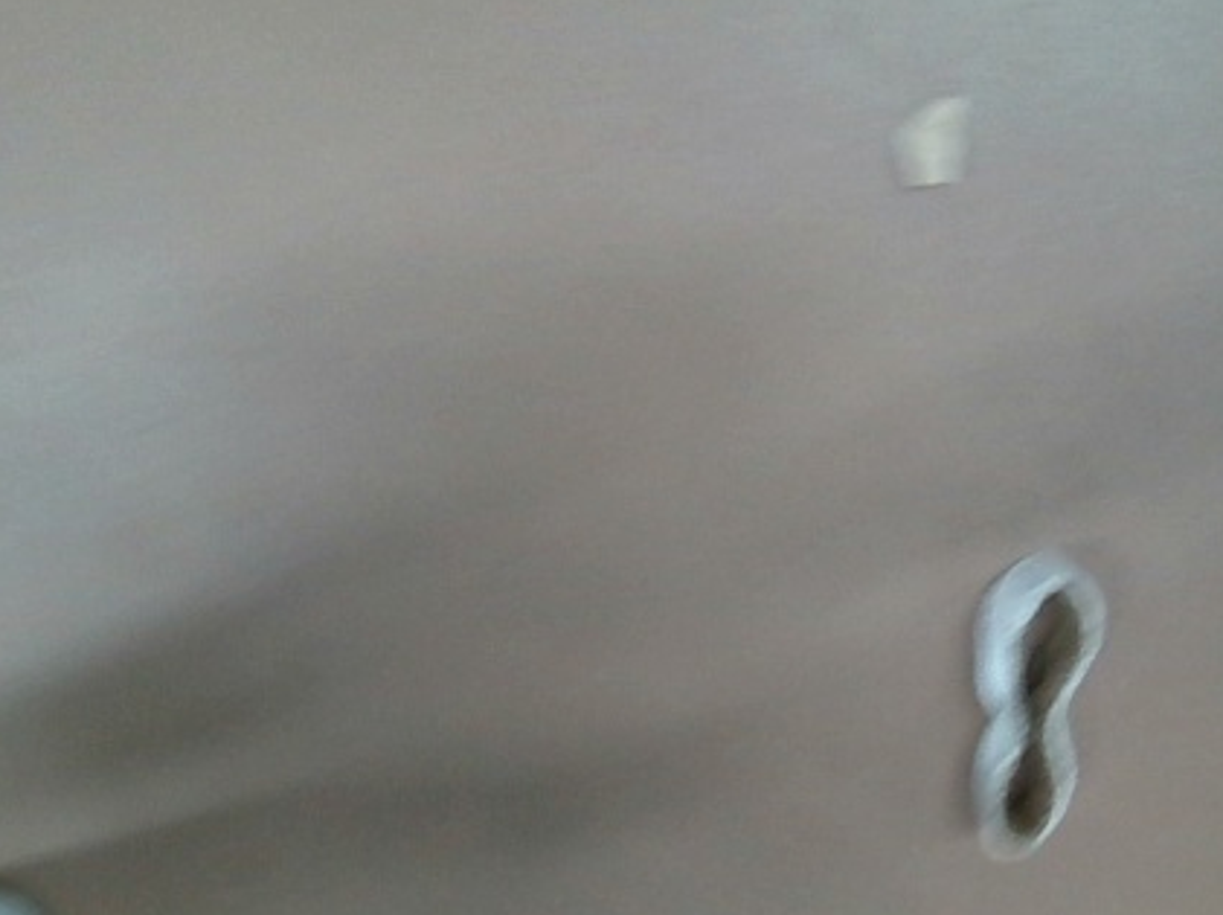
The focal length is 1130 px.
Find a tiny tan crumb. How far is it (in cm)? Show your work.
Location: (933, 143)
Edges: (932, 100), (932, 187)
Size in the image = 187 - 100 = 87 px
True size ≈ 1.7 cm
Depth = focal length · true size / size in the image = 1130 · 1.7 / 87 = 22.1 cm
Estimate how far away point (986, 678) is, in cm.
27.8
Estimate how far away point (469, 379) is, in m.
0.251
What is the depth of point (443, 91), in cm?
23.0
